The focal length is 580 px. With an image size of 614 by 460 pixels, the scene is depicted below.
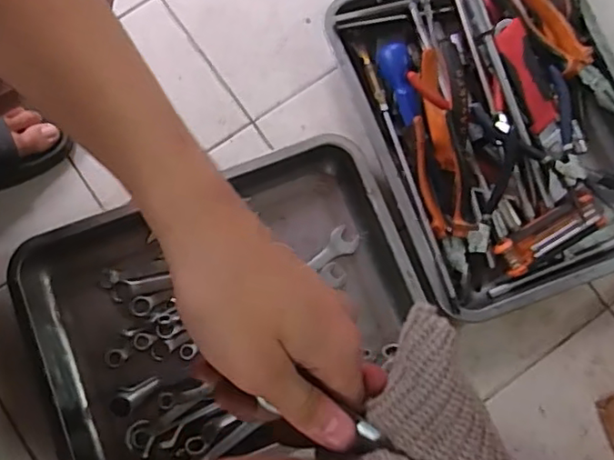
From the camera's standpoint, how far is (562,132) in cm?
67.8

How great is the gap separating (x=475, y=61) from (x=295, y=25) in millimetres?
213

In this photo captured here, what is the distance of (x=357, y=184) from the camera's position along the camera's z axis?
2.101 feet

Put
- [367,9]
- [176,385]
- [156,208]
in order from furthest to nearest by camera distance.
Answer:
[367,9] → [176,385] → [156,208]

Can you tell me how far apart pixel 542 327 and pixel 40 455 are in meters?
0.558

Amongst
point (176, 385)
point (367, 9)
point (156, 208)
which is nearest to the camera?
point (156, 208)

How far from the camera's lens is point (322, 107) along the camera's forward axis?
673 millimetres

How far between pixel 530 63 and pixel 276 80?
28.2 cm

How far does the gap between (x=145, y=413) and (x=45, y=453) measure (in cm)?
11.6

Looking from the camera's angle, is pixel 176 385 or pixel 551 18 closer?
pixel 176 385

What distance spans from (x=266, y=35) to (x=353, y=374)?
0.531 metres

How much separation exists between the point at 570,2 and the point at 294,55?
321 mm

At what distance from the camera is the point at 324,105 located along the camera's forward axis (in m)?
0.673

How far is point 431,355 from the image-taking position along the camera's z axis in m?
0.254

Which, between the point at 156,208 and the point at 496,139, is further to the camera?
the point at 496,139

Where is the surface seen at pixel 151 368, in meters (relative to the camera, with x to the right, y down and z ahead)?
(-0.165, 0.147, 0.602)

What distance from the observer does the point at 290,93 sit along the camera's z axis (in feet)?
2.229

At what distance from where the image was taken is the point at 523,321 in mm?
669

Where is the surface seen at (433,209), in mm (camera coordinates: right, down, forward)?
(136, -22, 647)

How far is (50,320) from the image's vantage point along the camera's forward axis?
1.962ft

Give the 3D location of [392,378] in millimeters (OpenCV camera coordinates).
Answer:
(38, 66, 263)

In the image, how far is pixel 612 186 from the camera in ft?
2.215
